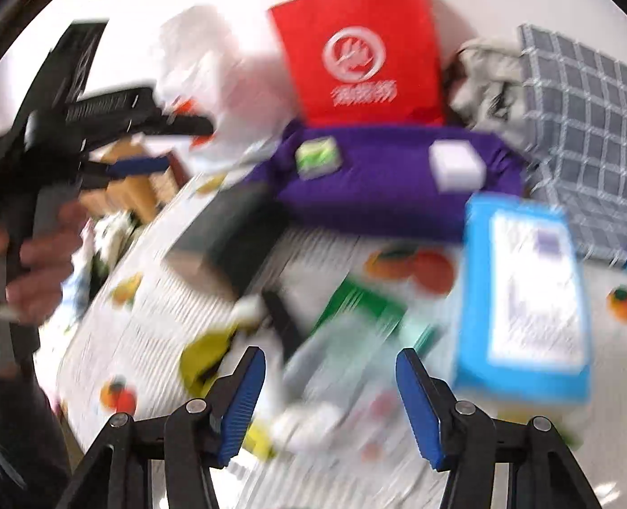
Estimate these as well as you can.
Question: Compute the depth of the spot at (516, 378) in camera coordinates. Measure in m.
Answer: Approximately 0.101m.

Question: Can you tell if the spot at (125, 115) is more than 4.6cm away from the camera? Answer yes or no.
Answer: Yes

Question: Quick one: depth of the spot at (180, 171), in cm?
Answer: 83.8cm or so.

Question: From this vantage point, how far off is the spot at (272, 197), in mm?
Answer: 291mm from the camera.

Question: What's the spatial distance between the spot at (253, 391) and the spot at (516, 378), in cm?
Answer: Close to 12.7cm.

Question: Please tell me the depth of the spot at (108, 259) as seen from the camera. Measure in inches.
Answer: That's 34.7in.

